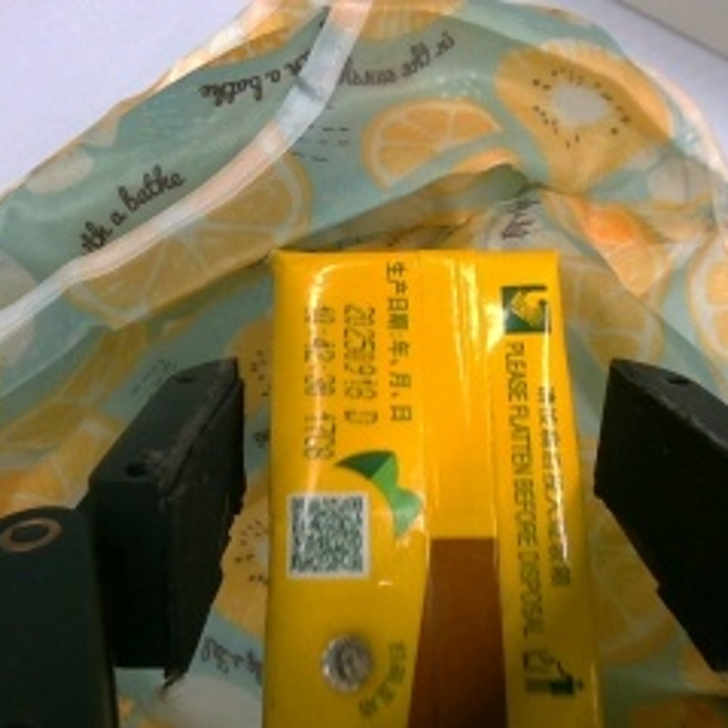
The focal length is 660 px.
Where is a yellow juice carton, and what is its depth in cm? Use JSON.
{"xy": [431, 625], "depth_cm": 6.6}
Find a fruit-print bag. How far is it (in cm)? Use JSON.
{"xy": [440, 123], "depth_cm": 14.4}
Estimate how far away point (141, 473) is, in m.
0.070
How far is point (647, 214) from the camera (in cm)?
17.4
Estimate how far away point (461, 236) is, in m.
0.158
